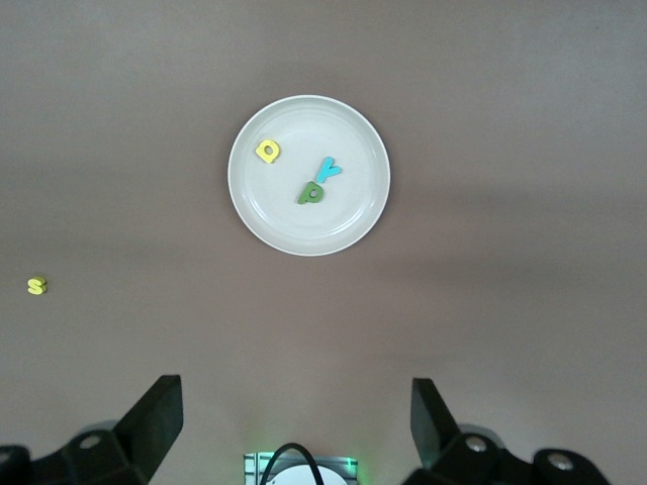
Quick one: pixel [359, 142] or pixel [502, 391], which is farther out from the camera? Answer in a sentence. Pixel [502, 391], it's more distant.
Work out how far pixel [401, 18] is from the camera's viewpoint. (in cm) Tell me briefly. Estimated at 43.8 centimetres.
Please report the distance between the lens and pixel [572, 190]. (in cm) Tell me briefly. Estimated at 50.0 centimetres.
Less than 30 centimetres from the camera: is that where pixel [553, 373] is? No
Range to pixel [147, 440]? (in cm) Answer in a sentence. I'd say 12.0 centimetres.
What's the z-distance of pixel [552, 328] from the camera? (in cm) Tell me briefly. Roughly 56.9 centimetres from the viewpoint.
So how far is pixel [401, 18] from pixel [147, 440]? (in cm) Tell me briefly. Just about 47.0 centimetres.
